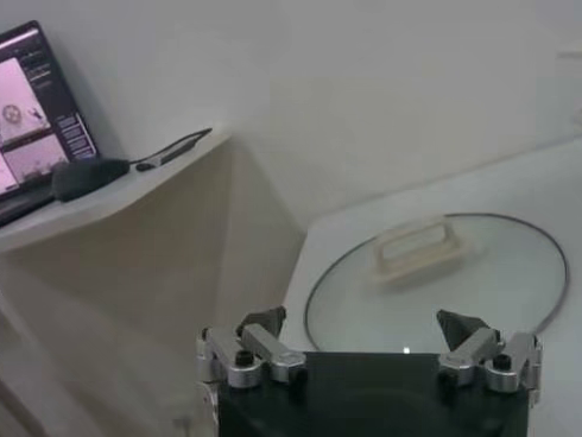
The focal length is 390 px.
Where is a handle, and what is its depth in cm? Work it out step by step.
Pixel: (442, 251)
Edge pixels: (406, 225), (422, 269)
Apparent size = sqrt((422 - 406)^2 + (269 - 225)^2) = 47 px
True size ≈ 4.8 cm
Depth = focal length * true size / apparent size = 390 * 4.8 / 47 = 39.8 cm
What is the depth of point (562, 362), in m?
0.285
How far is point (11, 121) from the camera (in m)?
0.653
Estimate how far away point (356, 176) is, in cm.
69.5
